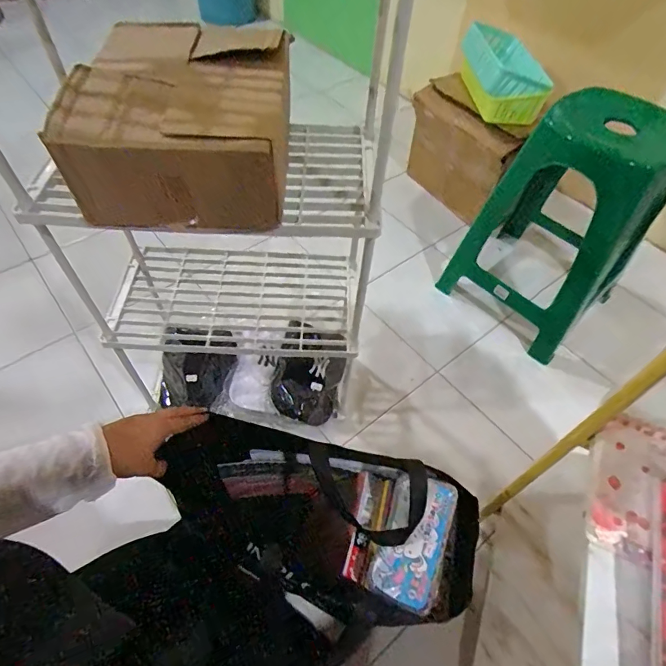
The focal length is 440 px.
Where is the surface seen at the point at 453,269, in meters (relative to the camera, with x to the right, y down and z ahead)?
(0.298, -0.157, 1.085)

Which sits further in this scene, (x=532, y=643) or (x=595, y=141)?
(x=595, y=141)

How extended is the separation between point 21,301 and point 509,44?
1.42 metres

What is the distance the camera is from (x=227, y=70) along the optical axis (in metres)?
0.48

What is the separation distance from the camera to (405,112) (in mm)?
1625

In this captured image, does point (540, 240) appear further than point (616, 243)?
Yes

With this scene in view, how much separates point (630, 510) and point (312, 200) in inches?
18.53

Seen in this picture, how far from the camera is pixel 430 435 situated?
911 mm

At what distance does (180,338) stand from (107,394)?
15.45 inches

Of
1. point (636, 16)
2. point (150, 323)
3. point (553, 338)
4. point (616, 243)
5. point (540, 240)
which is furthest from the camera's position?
point (636, 16)

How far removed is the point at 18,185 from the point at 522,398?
3.253ft

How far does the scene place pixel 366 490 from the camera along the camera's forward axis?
650mm

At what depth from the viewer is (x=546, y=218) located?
124.1 cm

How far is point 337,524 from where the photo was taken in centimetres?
75.3

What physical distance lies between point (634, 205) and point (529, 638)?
0.71 metres

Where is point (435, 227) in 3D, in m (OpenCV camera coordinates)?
(0.318, -0.325, 1.357)

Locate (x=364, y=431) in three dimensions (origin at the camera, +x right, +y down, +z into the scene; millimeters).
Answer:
(66, 204, 907)

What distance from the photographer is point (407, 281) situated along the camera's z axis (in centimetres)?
119.9

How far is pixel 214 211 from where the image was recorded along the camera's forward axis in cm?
47.1

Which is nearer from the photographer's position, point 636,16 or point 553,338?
point 553,338

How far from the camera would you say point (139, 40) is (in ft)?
1.78

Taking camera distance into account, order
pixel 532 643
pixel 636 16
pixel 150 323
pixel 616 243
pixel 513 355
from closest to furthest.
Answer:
pixel 532 643 → pixel 150 323 → pixel 616 243 → pixel 513 355 → pixel 636 16

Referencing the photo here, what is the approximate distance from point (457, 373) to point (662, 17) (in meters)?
1.45
